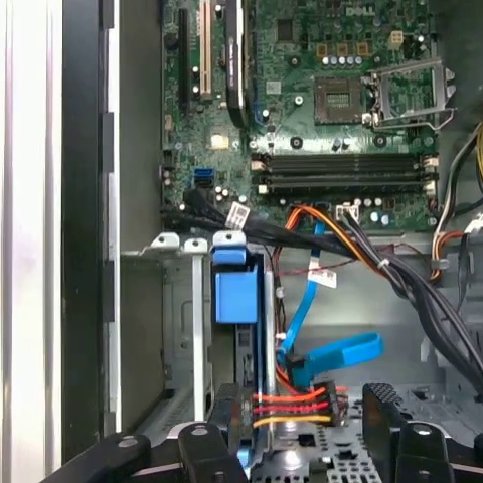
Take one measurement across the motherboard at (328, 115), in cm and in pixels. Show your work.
True size ≈ 23.9 cm
Edges: (163, 114), (438, 116)
Size in pixels = sqrt((438 - 163)^2 + (116 - 114)^2) = 275 px
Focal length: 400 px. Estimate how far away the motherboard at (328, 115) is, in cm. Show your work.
Depth = focal length * true size / size in pixels = 400 * 23.9 / 275 = 34.8 cm
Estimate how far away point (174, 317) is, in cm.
36.5
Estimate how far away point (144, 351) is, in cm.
30.2
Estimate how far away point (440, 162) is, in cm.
36.2
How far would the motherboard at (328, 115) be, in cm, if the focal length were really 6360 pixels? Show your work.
Depth = focal length * true size / size in pixels = 6360 * 23.9 / 275 = 552.7 cm
